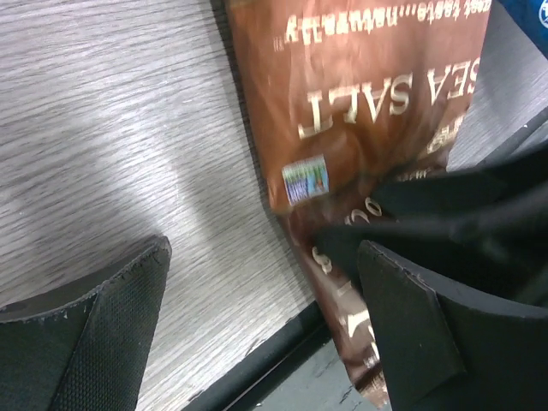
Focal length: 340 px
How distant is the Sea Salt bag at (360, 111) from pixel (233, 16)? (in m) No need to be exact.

0.07

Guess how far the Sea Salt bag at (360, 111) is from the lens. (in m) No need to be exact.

0.17

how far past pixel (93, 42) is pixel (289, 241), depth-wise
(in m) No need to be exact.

0.05

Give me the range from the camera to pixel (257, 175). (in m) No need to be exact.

0.18

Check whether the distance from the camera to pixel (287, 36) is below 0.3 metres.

yes

